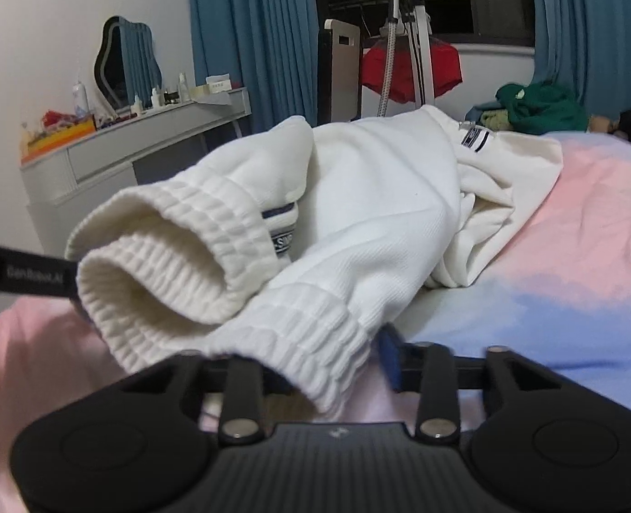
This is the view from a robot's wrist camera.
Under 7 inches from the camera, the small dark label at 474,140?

No

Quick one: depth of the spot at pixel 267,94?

Roughly 185.9 centimeters from the viewpoint.

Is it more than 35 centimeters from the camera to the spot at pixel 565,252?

No

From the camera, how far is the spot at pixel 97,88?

137.4 centimeters from the camera.

